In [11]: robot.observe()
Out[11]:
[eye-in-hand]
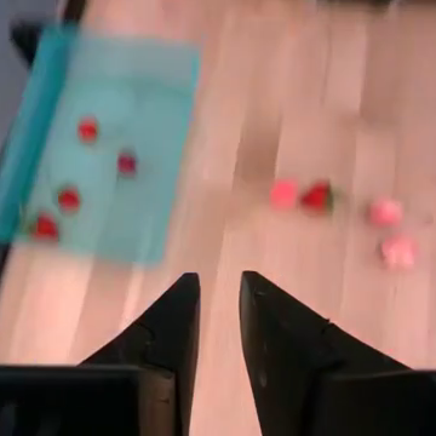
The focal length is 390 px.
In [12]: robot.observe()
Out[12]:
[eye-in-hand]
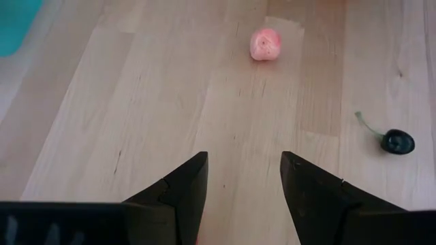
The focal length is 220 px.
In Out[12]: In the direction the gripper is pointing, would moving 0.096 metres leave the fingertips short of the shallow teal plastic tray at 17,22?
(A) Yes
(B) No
A
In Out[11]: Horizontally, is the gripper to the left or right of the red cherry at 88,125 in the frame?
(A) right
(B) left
A
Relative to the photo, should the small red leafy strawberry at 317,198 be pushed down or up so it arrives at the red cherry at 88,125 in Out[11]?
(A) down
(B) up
B
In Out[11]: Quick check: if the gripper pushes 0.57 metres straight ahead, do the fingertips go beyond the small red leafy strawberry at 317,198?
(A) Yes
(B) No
A
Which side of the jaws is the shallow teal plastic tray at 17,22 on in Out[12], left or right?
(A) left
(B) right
A
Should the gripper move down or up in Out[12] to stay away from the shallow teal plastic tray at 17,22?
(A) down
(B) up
A
